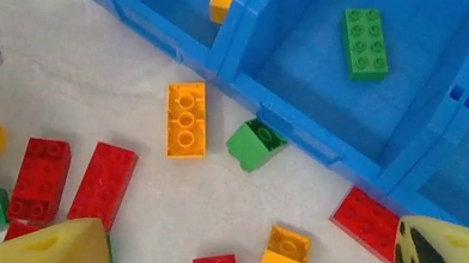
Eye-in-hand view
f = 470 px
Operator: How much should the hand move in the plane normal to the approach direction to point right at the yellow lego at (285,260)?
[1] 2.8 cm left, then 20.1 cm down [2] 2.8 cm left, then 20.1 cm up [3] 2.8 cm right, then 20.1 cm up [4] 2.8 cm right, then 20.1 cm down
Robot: 4
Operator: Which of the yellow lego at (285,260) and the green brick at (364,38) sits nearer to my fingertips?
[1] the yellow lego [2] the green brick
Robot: 1
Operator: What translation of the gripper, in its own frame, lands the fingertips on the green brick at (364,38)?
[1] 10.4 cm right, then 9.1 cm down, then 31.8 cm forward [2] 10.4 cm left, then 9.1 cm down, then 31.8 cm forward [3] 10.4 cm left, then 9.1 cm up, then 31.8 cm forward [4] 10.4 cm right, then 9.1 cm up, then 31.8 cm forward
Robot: 1
